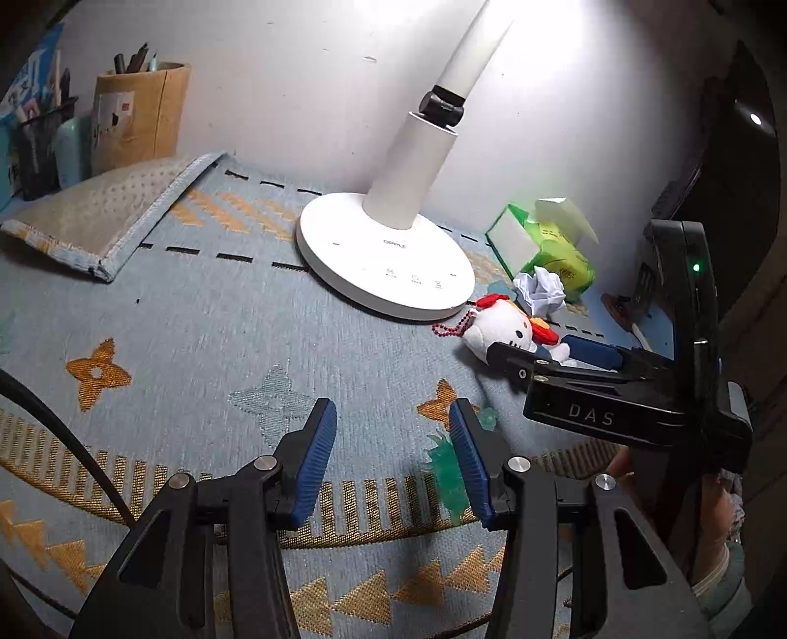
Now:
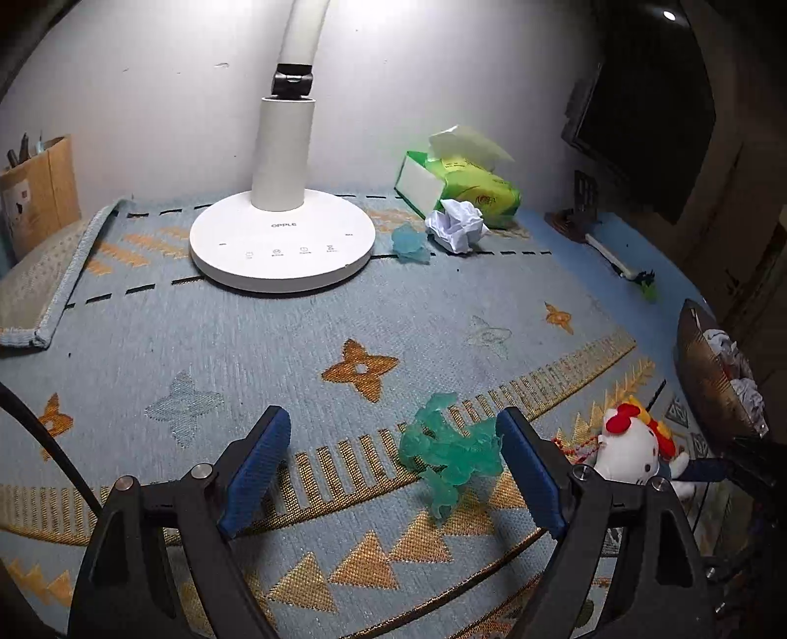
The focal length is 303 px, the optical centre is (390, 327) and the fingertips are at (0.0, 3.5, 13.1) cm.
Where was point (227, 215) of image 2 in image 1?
[341, 213]
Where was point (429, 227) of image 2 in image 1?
[517, 287]
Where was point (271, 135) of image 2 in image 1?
[408, 152]
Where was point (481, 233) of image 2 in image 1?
[559, 306]
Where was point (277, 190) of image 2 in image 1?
[396, 207]
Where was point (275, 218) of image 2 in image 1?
[386, 234]
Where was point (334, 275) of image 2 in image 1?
[438, 313]
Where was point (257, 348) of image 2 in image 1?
[360, 364]
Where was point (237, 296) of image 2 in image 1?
[342, 302]
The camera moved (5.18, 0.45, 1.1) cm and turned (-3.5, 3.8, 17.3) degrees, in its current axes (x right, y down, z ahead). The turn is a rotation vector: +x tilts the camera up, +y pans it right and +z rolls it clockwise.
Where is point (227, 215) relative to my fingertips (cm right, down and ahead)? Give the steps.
Match in image 1: (341, 213)
Lens distortion: too large to triangulate
Estimated depth ≈ 21.8 cm
Right of the camera ≈ -13.8 cm
Down from the camera ≈ -9.6 cm
From the fingertips = (right, down, depth) - fingertips = (-13.8, -9.6, 21.8) - (0.0, 3.5, 13.1) = (-13.8, -13.1, 8.7) cm
Between the fingers? no
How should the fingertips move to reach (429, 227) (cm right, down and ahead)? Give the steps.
Match in image 1: (517, 287)
Lens distortion: too large to triangulate
Estimated depth ≈ 27.5 cm
Right of the camera ≈ 3.7 cm
Down from the camera ≈ -9.5 cm
From the fingertips = (right, down, depth) - fingertips = (3.7, -9.5, 27.5) - (0.0, 3.5, 13.1) = (3.7, -13.0, 14.4) cm
Between the fingers? no
